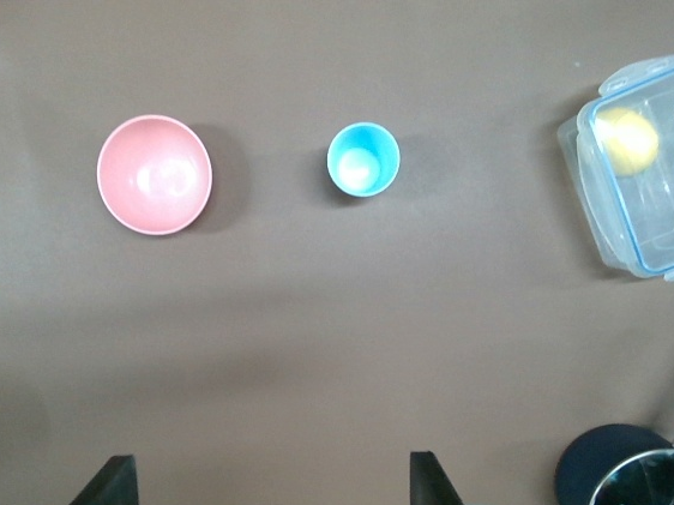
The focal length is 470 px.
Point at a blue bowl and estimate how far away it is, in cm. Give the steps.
Position in the image: (363, 155)
Endpoints: (363, 122), (363, 197)
Apparent span = 197 - 122 = 75 px
Actual span ~ 8.3 cm
Distance from the camera = focal length * actual span / apparent span = 470 * 8.3 / 75 = 52.0 cm
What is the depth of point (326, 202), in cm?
57.6
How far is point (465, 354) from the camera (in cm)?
59.1
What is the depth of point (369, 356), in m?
0.597
